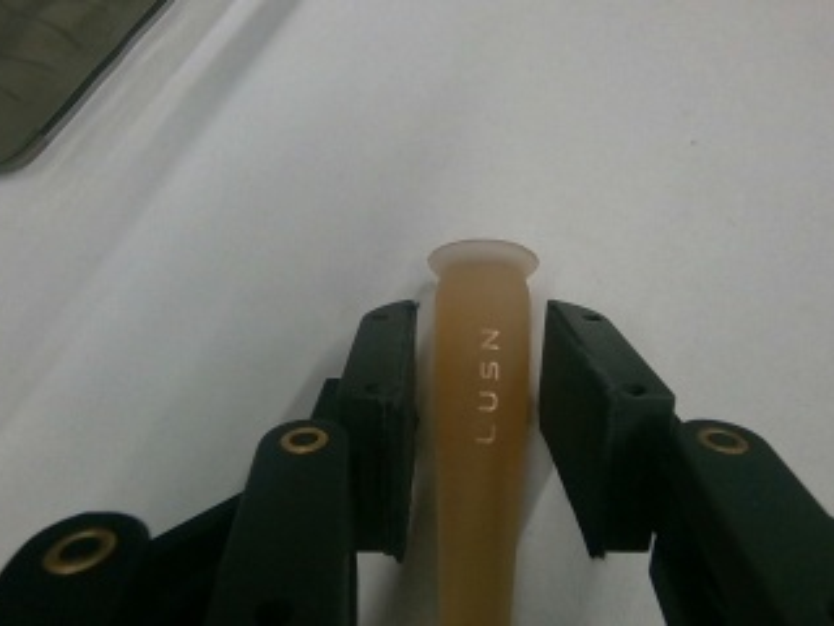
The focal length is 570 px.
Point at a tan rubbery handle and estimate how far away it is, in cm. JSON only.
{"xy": [478, 496], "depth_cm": 8.2}
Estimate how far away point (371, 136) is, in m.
0.133
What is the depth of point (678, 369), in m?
0.115
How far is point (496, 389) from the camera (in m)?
0.086
